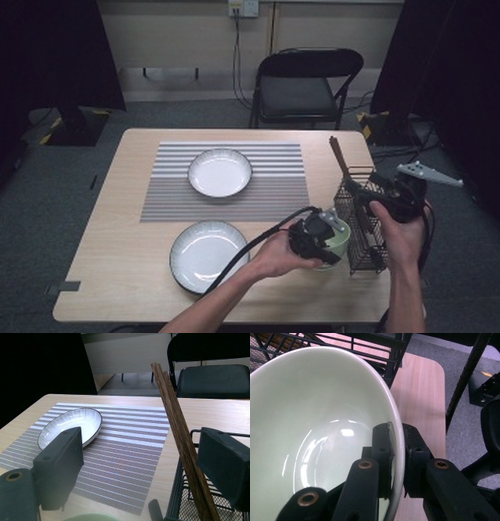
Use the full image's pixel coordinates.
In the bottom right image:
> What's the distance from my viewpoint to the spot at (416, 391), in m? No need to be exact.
Around 0.26 metres.
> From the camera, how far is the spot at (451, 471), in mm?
Depth: 65 millimetres.
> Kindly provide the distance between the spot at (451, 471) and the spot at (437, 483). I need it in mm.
That's roughly 9 millimetres.
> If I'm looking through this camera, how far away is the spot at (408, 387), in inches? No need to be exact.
Roughly 10 inches from the viewpoint.
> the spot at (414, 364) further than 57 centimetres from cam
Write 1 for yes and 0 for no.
0
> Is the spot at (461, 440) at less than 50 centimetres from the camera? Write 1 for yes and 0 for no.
0
